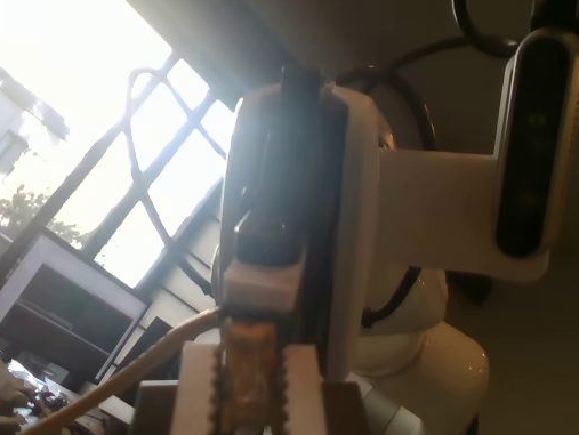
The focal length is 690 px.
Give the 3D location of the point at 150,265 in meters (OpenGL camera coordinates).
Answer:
(-0.656, -0.226, -3.263)

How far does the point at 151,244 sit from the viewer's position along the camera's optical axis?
3264 millimetres

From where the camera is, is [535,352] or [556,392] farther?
[535,352]

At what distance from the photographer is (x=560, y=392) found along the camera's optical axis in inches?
106.92

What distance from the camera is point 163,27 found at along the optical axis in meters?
2.939

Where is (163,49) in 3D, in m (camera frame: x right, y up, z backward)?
(-0.578, 0.773, -3.178)

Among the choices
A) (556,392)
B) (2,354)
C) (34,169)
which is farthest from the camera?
(34,169)

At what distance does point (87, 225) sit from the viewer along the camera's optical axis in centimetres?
309.4

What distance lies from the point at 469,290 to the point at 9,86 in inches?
89.55

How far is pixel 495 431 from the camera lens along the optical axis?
2.776 metres

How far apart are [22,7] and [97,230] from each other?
0.990 m

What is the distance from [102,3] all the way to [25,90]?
48.6cm

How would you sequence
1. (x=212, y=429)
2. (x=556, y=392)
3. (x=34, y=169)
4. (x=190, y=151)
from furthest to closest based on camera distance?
(x=190, y=151) > (x=34, y=169) > (x=556, y=392) > (x=212, y=429)

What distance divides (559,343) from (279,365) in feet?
9.884

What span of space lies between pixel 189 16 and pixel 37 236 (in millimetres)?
1248

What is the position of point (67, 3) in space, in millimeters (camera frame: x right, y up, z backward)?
(-909, 876, -2827)

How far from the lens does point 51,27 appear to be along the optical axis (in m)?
2.827

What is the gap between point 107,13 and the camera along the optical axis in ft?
9.635

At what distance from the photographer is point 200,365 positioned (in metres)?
0.124

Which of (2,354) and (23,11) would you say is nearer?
(2,354)

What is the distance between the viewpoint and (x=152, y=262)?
10.754 feet

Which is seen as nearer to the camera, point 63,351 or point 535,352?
point 63,351

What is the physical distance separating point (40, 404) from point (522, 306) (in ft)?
7.060
